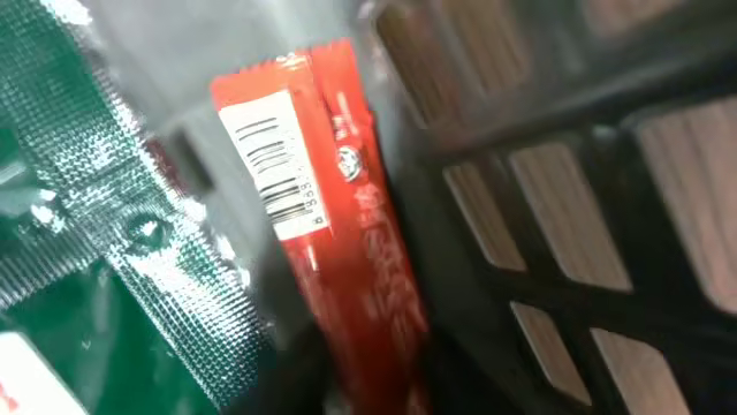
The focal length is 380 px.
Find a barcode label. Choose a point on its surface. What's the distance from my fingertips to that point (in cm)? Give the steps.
Where the fingertips would meet: at (366, 340), depth ≈ 9.5 cm
Barcode label: at (261, 122), depth ≈ 7.9 cm
Forward = object depth - fingertip depth = 7.9 - 9.5 = -1.6 cm
Right of the fingertips ≈ -2.2 cm
Down from the fingertips ≈ -5.2 cm
Straight-line distance = √(forward² + right² + down²) = √((-1.6)² + (-2.2)² + (-5.2)²) = 5.9 cm
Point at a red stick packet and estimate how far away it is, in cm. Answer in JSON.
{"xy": [364, 264], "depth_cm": 8.4}
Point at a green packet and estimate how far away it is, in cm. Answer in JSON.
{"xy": [134, 327], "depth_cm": 8.4}
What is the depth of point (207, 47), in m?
0.085
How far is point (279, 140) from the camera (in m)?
0.079
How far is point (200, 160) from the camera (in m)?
0.086
